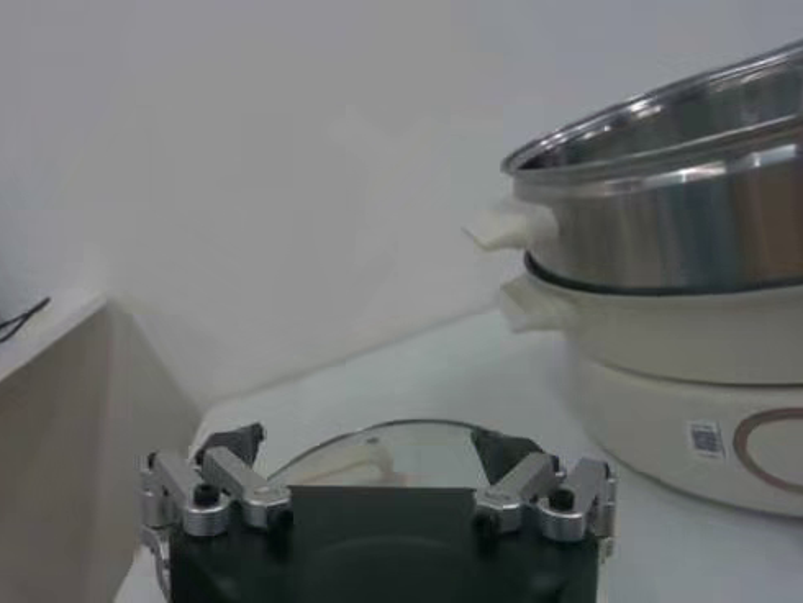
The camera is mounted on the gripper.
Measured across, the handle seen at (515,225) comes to 5.9 centimetres.
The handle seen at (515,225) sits 33.9 centimetres from the camera.
